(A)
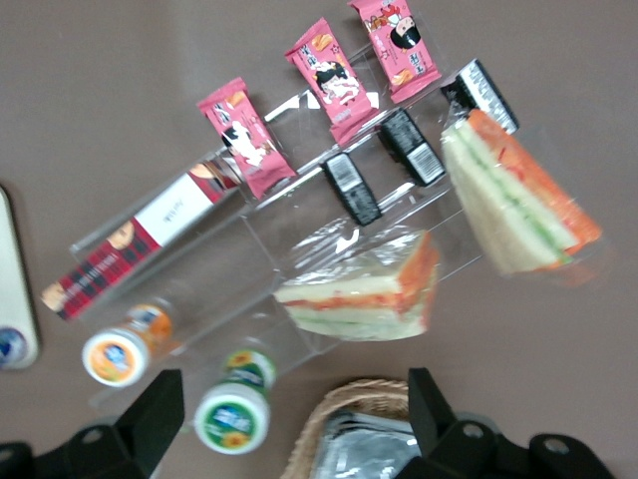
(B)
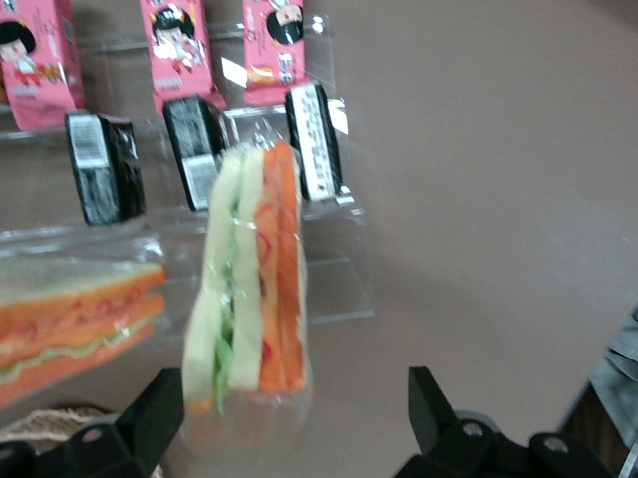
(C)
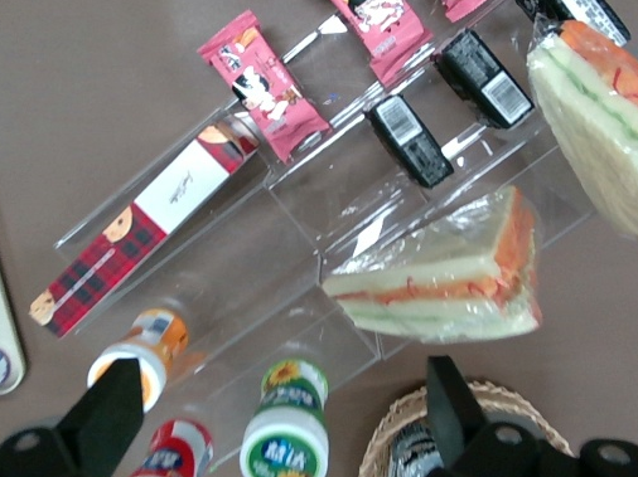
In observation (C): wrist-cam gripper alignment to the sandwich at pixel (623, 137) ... right by 6.9 in; up by 2.7 in
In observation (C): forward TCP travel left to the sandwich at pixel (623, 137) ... 4.7 in
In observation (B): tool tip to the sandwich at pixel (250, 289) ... 1.9 in
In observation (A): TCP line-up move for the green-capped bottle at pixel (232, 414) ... left by 2.5 in; down by 4.0 in
